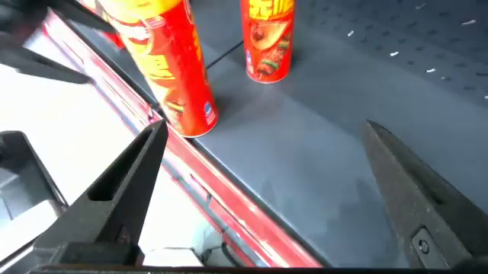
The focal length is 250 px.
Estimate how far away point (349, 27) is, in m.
0.390
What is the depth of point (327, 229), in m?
0.258
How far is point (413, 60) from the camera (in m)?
0.352
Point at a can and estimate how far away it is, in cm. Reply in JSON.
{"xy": [268, 14], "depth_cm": 27.2}
